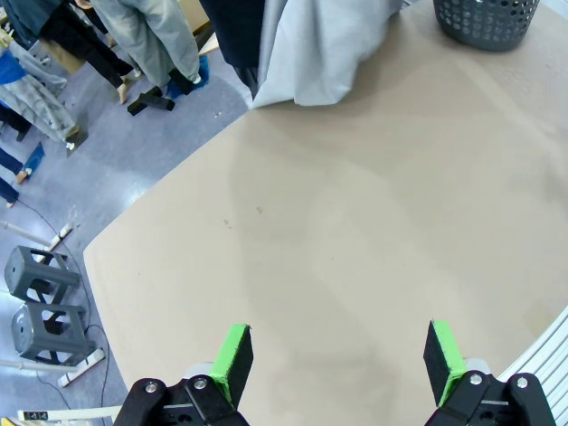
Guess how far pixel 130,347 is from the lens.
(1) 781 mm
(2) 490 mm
2
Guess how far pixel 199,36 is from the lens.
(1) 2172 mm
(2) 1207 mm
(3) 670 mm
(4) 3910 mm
1
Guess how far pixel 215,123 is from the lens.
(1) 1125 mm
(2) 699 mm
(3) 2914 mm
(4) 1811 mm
4
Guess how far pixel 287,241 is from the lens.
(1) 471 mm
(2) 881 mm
1
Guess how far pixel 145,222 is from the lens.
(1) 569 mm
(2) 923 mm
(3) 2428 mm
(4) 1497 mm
1
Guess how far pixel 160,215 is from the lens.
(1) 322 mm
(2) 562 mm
2
